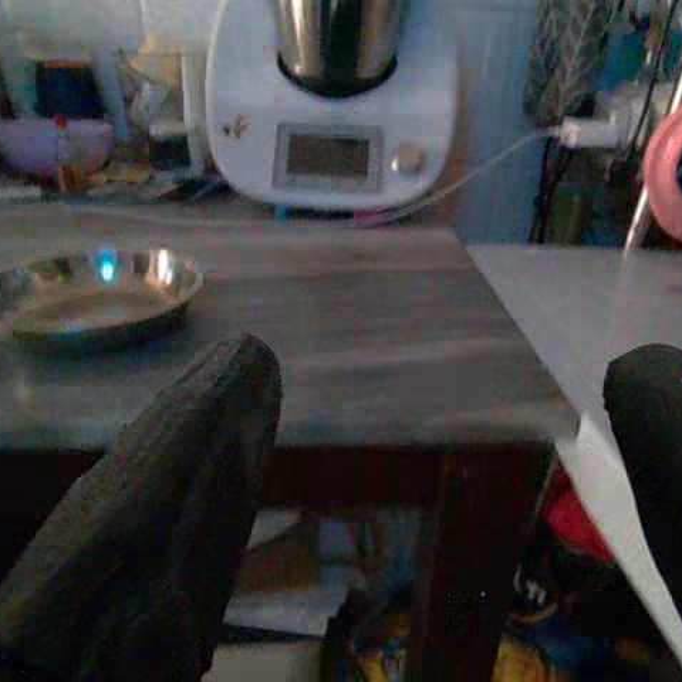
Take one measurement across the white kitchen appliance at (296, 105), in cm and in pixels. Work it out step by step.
True span: about 28.6 cm
Opposite edges: (206, 105), (456, 105)
Span in the image = 456 - 206 = 250 px
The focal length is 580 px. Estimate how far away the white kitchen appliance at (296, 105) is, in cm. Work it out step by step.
Distance from the camera = focal length * true span / span in the image = 580 * 28.6 / 250 = 66.4 cm
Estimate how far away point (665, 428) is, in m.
0.082
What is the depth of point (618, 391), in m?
0.098
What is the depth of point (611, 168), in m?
0.652
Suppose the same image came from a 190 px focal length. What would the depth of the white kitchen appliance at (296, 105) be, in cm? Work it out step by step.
Distance from the camera = focal length * true span / span in the image = 190 * 28.6 / 250 = 21.7 cm
